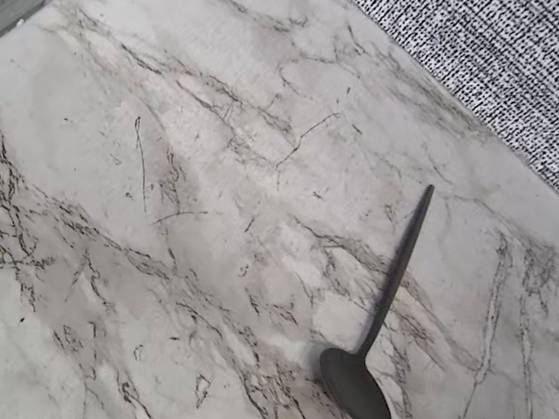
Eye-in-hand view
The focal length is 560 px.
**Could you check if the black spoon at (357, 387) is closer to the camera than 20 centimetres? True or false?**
False

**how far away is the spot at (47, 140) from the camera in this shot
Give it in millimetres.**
287 millimetres

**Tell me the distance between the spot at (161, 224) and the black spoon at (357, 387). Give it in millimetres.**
133 millimetres

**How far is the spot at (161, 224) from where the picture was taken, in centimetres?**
30.7 centimetres

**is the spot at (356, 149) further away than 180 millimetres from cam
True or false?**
True

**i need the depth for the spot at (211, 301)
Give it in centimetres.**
30.4 centimetres

